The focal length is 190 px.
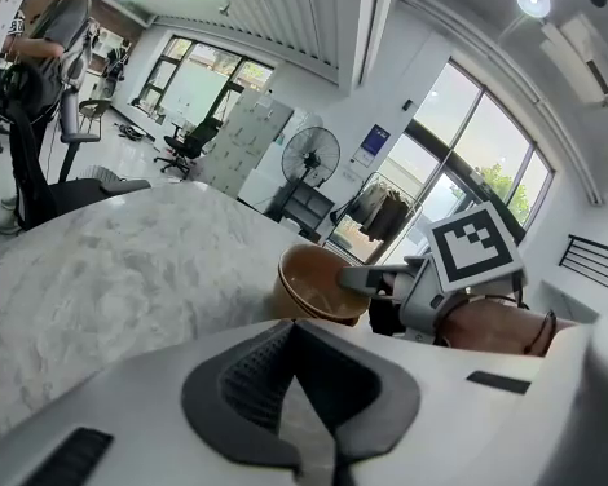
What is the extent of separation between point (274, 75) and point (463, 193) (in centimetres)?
408.8

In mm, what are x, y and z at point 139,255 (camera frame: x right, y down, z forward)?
(-169, 16, 164)

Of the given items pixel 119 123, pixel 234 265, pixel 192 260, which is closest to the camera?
pixel 192 260

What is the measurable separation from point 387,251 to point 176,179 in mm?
3921

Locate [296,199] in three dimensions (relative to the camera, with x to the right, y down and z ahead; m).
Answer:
(-0.113, -0.704, 3.114)

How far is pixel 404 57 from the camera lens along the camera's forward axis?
2.341 m

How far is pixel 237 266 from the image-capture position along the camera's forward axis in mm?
258

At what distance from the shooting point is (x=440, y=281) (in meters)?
0.135

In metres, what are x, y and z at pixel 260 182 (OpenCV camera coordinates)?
(-0.634, -0.884, 2.737)

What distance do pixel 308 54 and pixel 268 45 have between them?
0.799 metres

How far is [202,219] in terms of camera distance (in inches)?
11.72

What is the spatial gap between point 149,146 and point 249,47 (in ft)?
9.182

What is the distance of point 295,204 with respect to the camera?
3136mm

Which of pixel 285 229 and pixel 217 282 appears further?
pixel 285 229

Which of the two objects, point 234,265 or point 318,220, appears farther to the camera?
point 318,220

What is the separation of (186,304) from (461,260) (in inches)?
9.33

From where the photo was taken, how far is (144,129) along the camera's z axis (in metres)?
3.160

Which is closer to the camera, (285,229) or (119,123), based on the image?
(285,229)

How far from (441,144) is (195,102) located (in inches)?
196.36

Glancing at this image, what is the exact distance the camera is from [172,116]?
288.3cm

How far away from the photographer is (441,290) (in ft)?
0.444

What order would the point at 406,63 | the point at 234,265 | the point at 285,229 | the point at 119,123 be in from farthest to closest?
1. the point at 119,123
2. the point at 406,63
3. the point at 285,229
4. the point at 234,265

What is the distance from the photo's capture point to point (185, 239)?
0.760 feet
